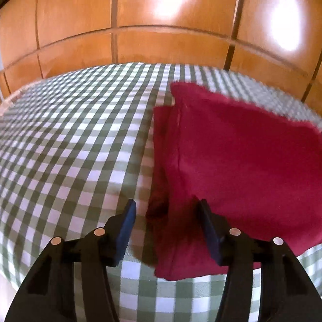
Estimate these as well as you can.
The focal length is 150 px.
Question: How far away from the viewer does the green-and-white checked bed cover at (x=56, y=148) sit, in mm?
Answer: 183 millimetres

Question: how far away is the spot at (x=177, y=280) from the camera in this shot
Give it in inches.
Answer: 3.6 inches

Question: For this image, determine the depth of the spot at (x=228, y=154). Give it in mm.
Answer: 151 millimetres

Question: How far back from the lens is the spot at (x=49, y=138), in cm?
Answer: 19.5 centimetres

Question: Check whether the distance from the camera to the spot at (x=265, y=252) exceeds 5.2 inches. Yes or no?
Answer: no

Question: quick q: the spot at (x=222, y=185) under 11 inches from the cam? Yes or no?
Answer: yes

